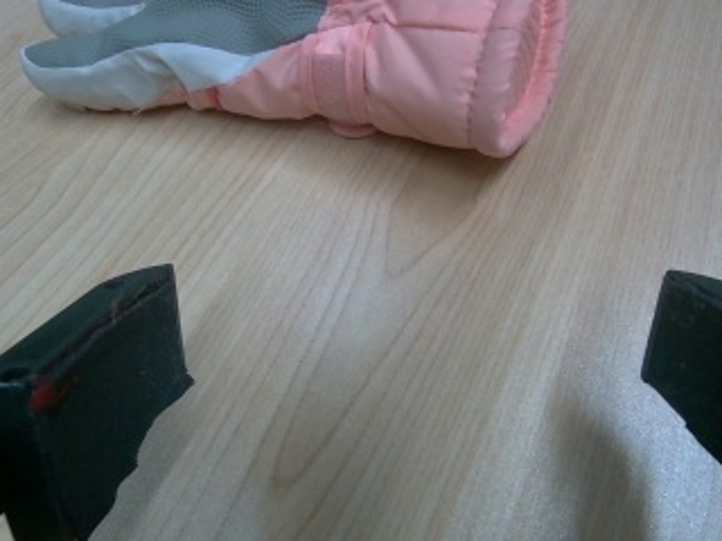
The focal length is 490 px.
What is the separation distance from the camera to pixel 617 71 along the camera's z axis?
0.168m

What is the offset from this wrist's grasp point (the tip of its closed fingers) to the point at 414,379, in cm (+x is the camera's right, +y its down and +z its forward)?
(0.1, 1.8, 0.3)

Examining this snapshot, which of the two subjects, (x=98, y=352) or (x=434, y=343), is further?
(x=434, y=343)

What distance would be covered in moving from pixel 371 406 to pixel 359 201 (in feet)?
0.209

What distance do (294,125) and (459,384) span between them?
0.108 metres

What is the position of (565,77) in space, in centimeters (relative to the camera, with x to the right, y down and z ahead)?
(7.1, -6.7, 16.9)

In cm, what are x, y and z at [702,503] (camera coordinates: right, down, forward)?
(6.7, 4.6, 9.4)

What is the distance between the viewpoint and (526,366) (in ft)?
0.375

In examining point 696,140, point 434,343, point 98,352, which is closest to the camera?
point 98,352

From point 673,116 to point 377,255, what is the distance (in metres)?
0.106

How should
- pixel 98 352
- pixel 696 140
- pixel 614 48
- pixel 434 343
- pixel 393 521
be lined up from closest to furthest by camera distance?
pixel 98 352, pixel 393 521, pixel 434 343, pixel 696 140, pixel 614 48

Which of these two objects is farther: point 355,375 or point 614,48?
point 614,48

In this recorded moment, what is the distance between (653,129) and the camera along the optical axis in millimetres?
151

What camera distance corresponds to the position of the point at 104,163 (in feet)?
0.574

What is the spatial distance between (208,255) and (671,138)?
14.4cm

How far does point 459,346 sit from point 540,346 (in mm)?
19

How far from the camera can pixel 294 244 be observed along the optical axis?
0.143 m

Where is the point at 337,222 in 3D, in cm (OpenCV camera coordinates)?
(-0.7, -1.4, 14.6)

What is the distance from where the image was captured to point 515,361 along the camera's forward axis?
4.54 inches

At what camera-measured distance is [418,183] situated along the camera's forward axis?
15.0 cm

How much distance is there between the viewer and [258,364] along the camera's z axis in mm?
124

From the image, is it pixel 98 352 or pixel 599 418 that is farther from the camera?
pixel 599 418

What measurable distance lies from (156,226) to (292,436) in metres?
0.083

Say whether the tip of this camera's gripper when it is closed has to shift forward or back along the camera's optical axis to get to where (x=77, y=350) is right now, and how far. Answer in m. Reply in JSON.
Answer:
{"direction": "back", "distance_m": 0.049}

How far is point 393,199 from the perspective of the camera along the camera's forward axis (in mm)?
148

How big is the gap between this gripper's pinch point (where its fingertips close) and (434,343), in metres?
0.014

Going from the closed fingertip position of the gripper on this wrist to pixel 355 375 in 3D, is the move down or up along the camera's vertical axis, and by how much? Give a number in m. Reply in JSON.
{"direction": "down", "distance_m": 0.018}
